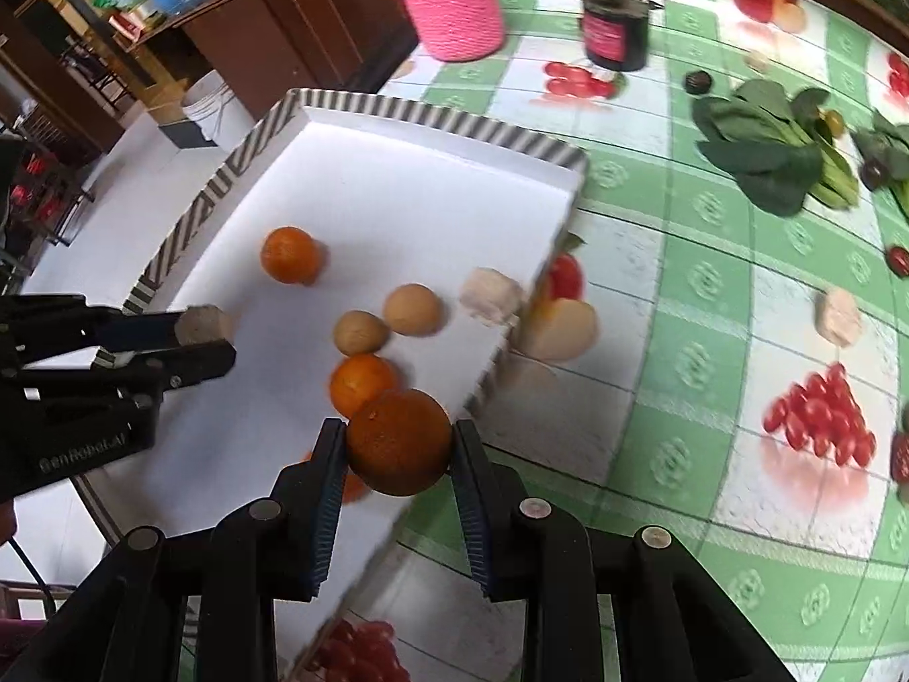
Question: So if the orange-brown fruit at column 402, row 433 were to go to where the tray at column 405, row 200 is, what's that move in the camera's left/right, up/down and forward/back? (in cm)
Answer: Right: 0.5 centimeters, up: 10.4 centimeters, forward: 14.2 centimeters

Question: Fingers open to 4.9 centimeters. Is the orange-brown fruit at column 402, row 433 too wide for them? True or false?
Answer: False

